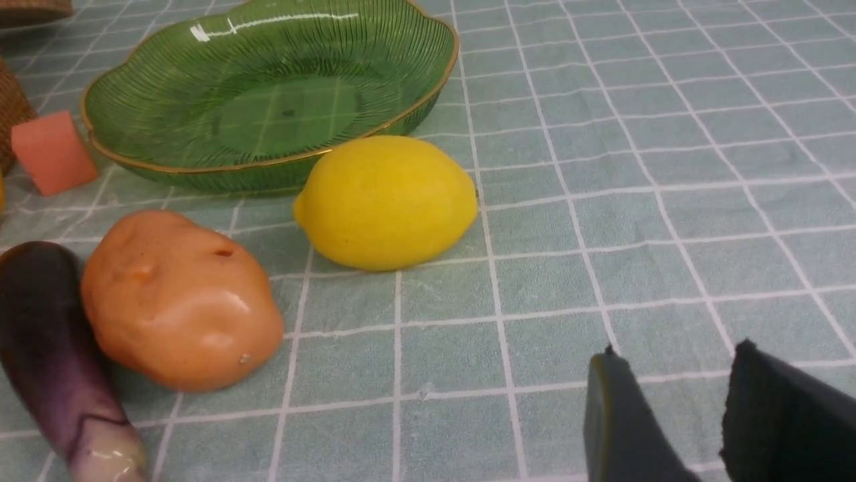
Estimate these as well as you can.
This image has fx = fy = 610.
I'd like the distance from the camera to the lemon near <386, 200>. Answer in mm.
276 mm or so.
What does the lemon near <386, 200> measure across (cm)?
Probably around 9.0 cm.
